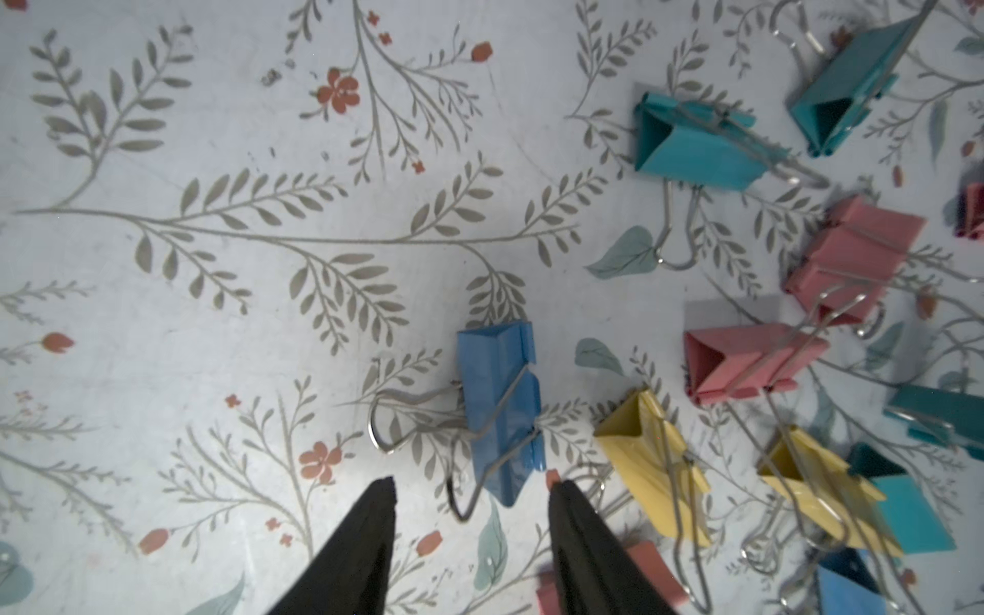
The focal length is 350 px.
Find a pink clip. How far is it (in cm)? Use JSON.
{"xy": [725, 351], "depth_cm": 13.0}
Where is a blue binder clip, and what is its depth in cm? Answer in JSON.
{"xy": [698, 144], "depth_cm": 12.1}
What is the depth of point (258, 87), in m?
0.106
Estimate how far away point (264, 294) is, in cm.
10.9
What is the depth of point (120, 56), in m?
0.098
